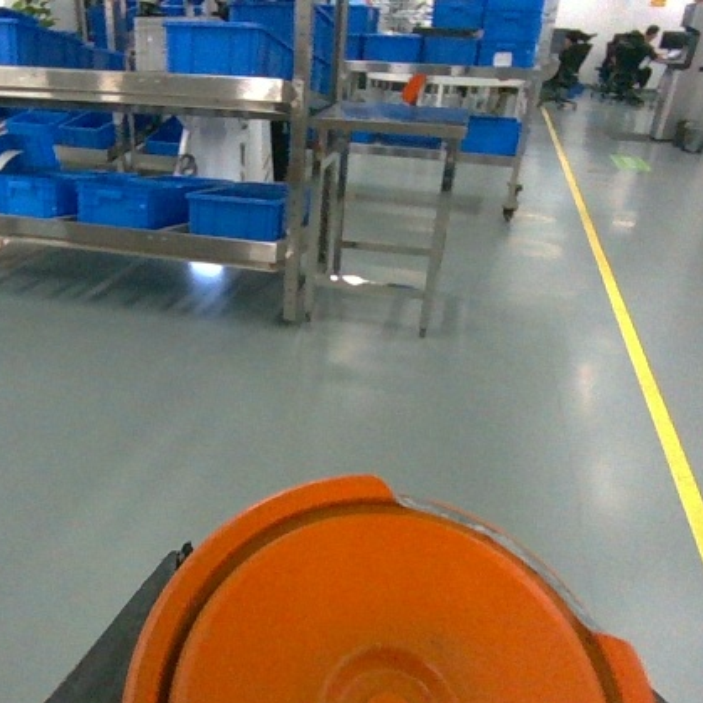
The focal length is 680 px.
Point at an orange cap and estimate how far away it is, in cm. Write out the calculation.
Pixel: (391, 663)
Edges: (138, 640), (621, 640)
Span in the image = 621 − 138 = 483 px
Actual span ≈ 5.1 cm
Depth = focal length × actual span ÷ span in the image = 680 × 5.1 ÷ 483 = 7.2 cm
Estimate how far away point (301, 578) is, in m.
0.069
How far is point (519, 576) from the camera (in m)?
0.071
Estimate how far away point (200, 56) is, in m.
2.220
